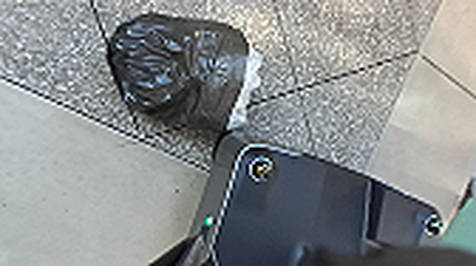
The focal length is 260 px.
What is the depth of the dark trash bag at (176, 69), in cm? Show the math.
Physical size ~ 34.6 cm
Endpoints: (110, 56), (243, 83)
Size in pixels = sqrt((243 - 110)**2 + (83 - 56)**2) = 136 px
Depth = focal length * physical size / size in pixels = 260 * 34.6 / 136 = 66.1 cm
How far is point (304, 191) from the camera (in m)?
0.636
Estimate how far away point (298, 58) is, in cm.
94.8
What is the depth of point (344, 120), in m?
0.984
